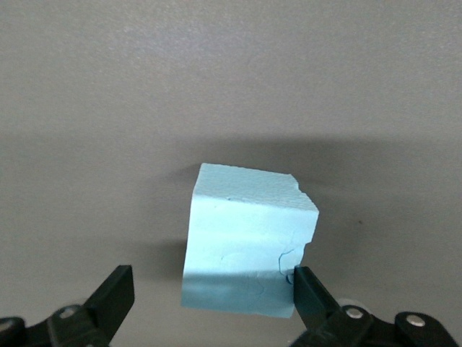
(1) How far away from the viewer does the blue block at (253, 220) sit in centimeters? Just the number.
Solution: 13.1
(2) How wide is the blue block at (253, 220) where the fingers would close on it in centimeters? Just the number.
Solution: 5.6
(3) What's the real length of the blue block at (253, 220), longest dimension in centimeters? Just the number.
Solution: 7.9
